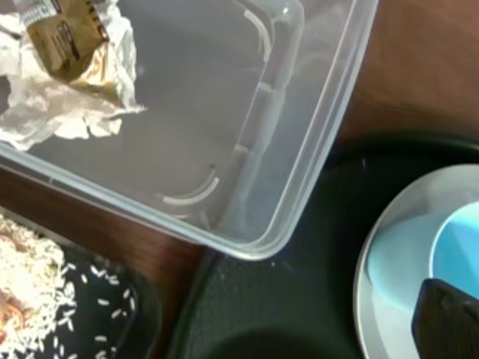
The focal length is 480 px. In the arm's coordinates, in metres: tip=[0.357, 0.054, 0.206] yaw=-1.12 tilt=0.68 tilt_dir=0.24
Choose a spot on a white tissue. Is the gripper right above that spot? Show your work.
White tissue: at (51, 109)
Spot straight below the gripper: (125, 260)
Offset right in the picture ~ -0.046 m
Offset up in the picture ~ 0.082 m
Picture right, in the arm's axes = (cos(yaw), sin(yaw)) = (cos(-1.12), sin(-1.12)) = (0.436, -0.900)
Picture up, in the arm's axes = (-sin(yaw), cos(yaw)) = (0.900, 0.436)
Move = offset right * picture right + offset up * picture up = -0.046 * (0.436, -0.900) + 0.082 * (0.900, 0.436) = (0.054, 0.077) m
Goal = tip + move = (0.357, 0.054) + (0.054, 0.077) = (0.411, 0.131) m
Distance to move = sqrt(0.054**2 + 0.077**2) = 0.094 m
Lined up (within 0.02 m)? 0.094 >= 0.02, so no
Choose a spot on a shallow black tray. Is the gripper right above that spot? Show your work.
Shallow black tray: at (264, 346)
Spot straight below the gripper: (125, 260)
Offset right in the picture ~ 0.091 m
Offset up in the picture ~ -0.053 m
Picture right, in the arm's axes = (cos(yaw), sin(yaw)) = (cos(-1.12), sin(-1.12)) = (0.436, -0.900)
Picture up, in the arm's axes = (-sin(yaw), cos(yaw)) = (0.900, 0.436)
Move = offset right * picture right + offset up * picture up = 0.091 * (0.436, -0.900) + (-0.053) * (0.900, 0.436) = (-0.008, -0.105) m
Goal = tip + move = (0.357, 0.054) + (-0.008, -0.105) = (0.349, -0.051) m
Distance to move = sqrt((-0.008)**2 + (-0.105)**2) = 0.105 m
Lined up (within 0.02 m)? 0.105 >= 0.02, so no
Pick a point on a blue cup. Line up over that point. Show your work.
Blue cup: at (478, 246)
Spot straight below the gripper: (125, 260)
Offset right in the picture ~ 0.206 m
Offset up in the picture ~ 0.010 m
Picture right, in the arm's axes = (cos(yaw), sin(yaw)) = (cos(-1.12), sin(-1.12)) = (0.436, -0.900)
Picture up, in the arm's axes = (-sin(yaw), cos(yaw)) = (0.900, 0.436)
Move = offset right * picture right + offset up * picture up = 0.206 * (0.436, -0.900) + 0.010 * (0.900, 0.436) = (0.099, -0.181) m
Goal = tip + move = (0.357, 0.054) + (0.099, -0.181) = (0.456, -0.127) m
Distance to move = sqrt(0.099**2 + (-0.181)**2) = 0.206 m
Lined up before moving (within 0.02 m)? 0.206 >= 0.02, so no
